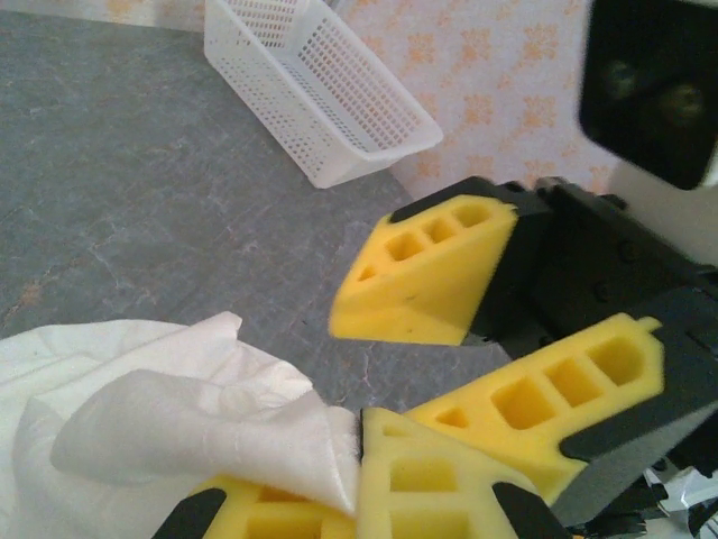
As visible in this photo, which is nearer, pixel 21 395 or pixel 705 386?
pixel 705 386

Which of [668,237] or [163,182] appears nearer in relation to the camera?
[668,237]

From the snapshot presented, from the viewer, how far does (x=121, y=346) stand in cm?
34.3

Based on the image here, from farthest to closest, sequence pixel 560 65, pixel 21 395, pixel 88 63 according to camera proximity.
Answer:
pixel 560 65
pixel 88 63
pixel 21 395

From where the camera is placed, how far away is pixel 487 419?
0.09m

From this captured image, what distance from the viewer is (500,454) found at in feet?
0.28

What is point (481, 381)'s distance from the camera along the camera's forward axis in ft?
0.32

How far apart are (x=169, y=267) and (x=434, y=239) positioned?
33.9cm

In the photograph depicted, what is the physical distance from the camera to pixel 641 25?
0.332ft

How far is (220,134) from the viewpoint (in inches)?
22.30

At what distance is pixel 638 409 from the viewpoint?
0.09 m

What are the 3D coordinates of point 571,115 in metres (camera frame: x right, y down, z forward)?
(0.313, -0.223, 0.628)

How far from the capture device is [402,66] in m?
0.75

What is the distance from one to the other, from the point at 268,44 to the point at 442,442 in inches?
31.54

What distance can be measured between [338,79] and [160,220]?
0.45m

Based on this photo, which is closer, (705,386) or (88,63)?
(705,386)

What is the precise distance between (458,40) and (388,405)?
1.840ft

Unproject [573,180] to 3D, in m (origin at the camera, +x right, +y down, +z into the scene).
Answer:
(0.328, -0.135, 0.654)

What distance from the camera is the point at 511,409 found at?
0.10m

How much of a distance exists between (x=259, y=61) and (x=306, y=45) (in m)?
0.26

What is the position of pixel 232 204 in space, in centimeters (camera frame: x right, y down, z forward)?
(-13.9, -7.5, 50.7)

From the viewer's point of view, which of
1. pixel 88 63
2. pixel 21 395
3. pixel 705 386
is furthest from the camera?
pixel 88 63

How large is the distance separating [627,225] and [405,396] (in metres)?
0.39
